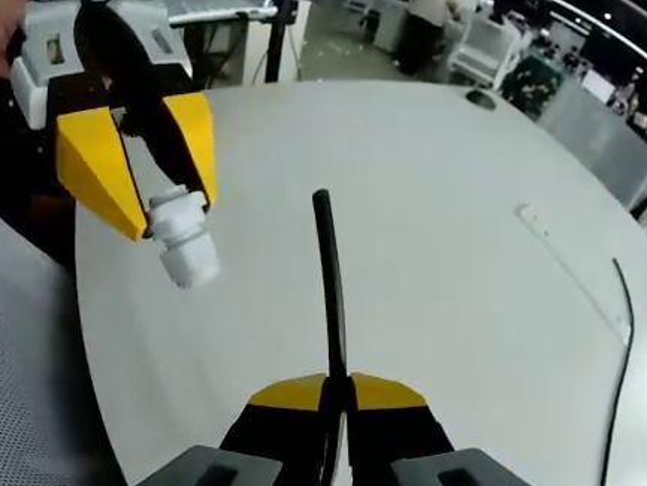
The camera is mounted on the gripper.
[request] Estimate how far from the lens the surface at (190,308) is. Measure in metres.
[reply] I'd say 0.243 m.
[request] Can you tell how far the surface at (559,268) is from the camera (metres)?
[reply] That's 0.376 m.
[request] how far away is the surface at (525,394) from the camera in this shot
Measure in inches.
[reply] Looks like 9.5 in.
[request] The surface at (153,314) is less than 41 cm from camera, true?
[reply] Yes
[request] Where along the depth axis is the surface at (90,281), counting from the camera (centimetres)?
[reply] The depth is 23.0 cm.
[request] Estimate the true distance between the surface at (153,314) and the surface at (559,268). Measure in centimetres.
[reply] Somewhere around 51.2 cm.
